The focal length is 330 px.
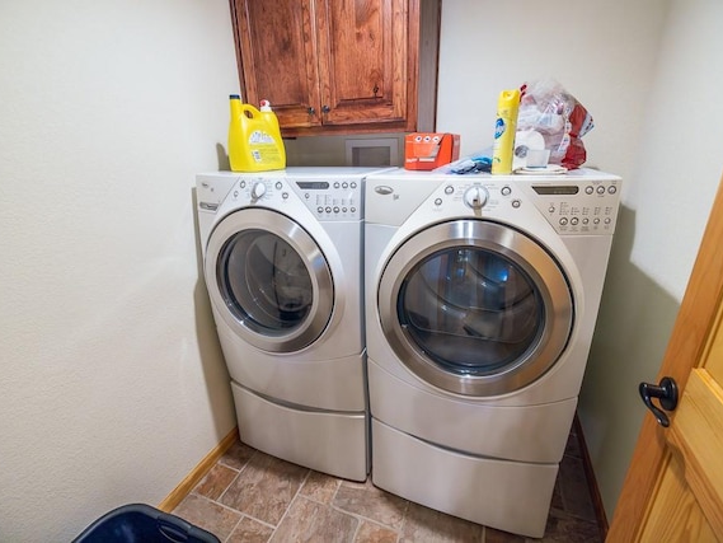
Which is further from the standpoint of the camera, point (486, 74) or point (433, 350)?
point (486, 74)

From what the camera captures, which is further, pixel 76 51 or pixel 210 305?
pixel 210 305

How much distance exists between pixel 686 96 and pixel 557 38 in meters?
0.57

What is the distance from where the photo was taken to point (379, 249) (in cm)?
102

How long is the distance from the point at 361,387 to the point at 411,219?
67 centimetres

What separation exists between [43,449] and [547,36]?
7.14 feet

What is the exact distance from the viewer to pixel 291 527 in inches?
49.5

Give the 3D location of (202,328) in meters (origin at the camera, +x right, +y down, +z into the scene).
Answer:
(-0.65, 0.24, 1.39)

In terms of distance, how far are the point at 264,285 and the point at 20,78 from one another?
84cm

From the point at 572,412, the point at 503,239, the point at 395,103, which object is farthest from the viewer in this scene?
the point at 395,103

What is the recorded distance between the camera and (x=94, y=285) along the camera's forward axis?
3.29 ft

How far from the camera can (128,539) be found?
105 centimetres

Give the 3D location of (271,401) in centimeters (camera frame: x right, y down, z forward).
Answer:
(-38, 55, 141)

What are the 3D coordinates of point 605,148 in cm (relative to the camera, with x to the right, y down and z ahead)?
(100, -50, 133)

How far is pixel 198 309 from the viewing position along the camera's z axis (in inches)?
53.7

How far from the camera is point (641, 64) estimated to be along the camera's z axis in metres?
1.22

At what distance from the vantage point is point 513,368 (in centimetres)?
94

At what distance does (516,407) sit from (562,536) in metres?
0.62

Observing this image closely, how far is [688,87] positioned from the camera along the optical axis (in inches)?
36.8

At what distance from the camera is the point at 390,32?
113cm

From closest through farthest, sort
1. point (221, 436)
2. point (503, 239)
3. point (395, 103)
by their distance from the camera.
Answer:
point (503, 239)
point (395, 103)
point (221, 436)

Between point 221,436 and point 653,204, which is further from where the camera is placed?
point 221,436

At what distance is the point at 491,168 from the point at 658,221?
0.55 meters
